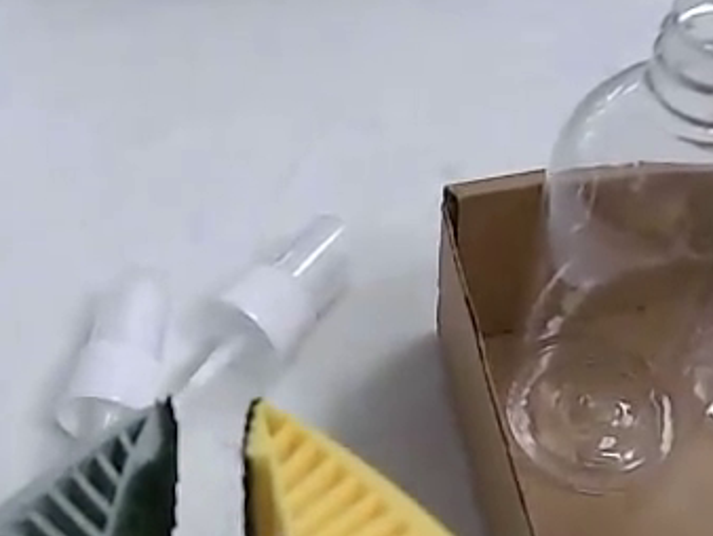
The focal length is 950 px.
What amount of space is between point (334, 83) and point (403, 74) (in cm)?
2.4

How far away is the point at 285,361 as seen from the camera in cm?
24.8

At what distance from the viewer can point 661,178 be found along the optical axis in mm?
173

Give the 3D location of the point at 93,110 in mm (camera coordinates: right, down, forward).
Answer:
(-90, -54, 319)

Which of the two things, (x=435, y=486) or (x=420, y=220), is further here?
(x=420, y=220)

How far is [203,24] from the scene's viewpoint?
0.350m

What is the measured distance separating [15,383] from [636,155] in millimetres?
165

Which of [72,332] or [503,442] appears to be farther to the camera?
[72,332]

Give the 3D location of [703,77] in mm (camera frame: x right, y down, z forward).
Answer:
(55, -31, 161)

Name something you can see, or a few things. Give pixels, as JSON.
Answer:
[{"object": "box wall", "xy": [482, 330]}]

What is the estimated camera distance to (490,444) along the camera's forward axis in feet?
0.639

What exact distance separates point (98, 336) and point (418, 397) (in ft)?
0.278

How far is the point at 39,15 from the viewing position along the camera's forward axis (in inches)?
13.99

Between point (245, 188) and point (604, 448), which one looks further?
point (245, 188)

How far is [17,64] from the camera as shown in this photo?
33.7 centimetres

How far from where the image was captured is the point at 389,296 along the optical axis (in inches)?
10.34

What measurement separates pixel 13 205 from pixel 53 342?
0.059 m

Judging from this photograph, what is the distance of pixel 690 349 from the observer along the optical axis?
0.225 metres
